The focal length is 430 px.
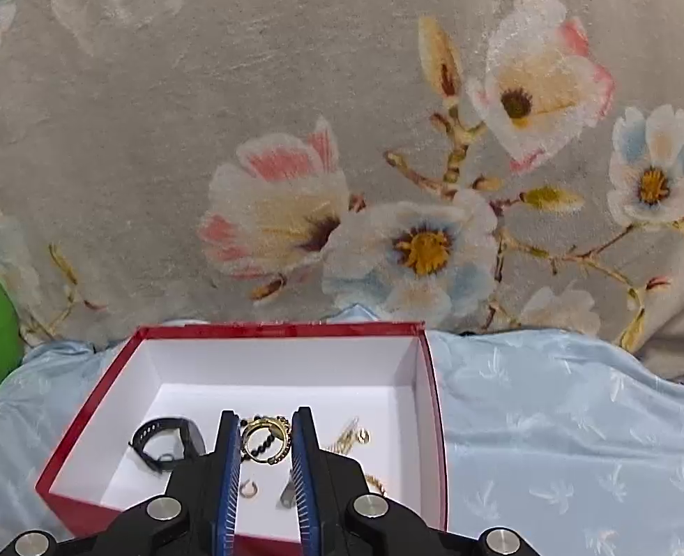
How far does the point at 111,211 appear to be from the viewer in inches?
18.49

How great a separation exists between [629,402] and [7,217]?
861mm

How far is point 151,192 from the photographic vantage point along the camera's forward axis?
457 millimetres

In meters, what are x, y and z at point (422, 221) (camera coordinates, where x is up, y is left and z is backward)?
(0.063, -0.091, -0.475)

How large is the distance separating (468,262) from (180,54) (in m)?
0.392

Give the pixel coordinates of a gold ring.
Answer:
[264,439]

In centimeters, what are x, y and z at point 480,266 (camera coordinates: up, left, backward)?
(1.7, -17.0, -51.3)

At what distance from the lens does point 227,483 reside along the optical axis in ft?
0.268

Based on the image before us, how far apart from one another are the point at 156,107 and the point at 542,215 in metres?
0.438

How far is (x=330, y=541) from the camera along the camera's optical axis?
6.8 centimetres

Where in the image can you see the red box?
(435, 443)

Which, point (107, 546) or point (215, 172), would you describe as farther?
point (215, 172)

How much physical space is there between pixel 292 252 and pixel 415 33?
28.2cm

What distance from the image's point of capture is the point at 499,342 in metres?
0.532

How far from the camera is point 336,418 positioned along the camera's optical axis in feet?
1.465

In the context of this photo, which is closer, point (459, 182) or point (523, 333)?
point (459, 182)

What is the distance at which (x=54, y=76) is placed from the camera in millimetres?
369

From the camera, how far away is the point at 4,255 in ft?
1.662

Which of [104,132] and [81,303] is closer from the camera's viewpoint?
[104,132]
